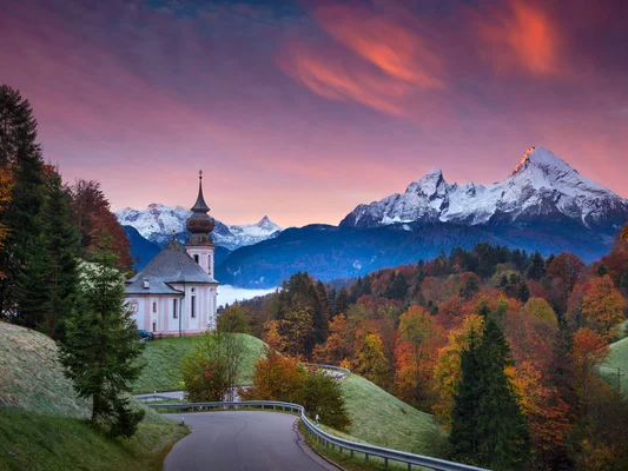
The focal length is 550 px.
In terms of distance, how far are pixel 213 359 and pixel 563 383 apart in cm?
3585

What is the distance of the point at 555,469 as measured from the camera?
179 ft

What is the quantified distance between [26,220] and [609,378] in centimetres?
6694

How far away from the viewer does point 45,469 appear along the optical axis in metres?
14.8

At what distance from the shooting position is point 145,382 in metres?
58.0

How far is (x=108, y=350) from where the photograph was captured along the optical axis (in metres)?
22.3

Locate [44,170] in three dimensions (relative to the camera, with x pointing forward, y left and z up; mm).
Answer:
(51138, 25285, 6122)

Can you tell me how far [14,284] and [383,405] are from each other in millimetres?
40092

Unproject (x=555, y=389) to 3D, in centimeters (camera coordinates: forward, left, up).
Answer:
(5441, -2365, -1507)

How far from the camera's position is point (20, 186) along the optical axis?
4729cm

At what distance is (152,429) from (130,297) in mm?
45740

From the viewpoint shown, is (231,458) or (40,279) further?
(40,279)

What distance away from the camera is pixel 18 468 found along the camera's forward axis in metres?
13.8

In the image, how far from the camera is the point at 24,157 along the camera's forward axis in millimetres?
49803

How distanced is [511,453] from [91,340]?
37.4m

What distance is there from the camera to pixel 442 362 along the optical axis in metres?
64.2

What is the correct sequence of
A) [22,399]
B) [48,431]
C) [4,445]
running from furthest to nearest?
[22,399] > [48,431] > [4,445]

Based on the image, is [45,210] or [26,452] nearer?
[26,452]

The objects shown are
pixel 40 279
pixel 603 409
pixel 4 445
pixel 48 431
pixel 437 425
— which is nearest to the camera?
pixel 4 445

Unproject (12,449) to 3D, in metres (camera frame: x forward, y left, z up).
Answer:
(14.73, 8.15, -5.78)

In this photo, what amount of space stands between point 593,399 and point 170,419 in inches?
1593

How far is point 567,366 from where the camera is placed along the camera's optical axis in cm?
5670

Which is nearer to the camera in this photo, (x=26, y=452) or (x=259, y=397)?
(x=26, y=452)
